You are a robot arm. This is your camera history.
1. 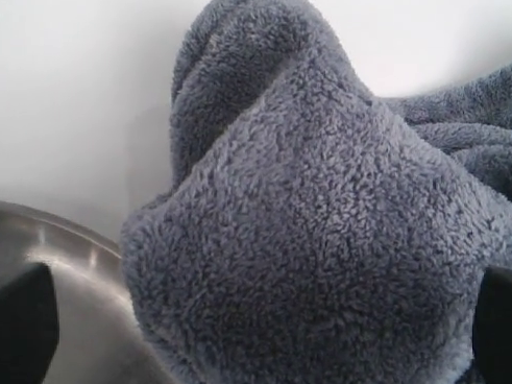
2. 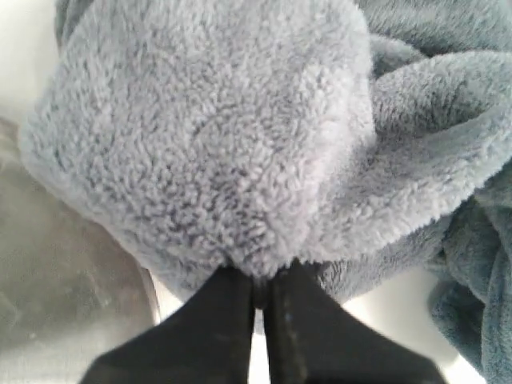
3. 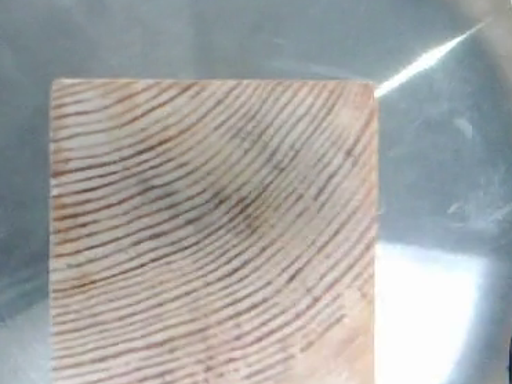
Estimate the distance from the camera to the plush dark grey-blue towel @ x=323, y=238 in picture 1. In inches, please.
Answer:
5.5
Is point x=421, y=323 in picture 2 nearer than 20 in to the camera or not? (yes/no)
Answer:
Yes
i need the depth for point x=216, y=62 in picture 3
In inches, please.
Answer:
9.2
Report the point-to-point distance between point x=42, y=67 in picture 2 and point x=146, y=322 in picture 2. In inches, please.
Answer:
5.7
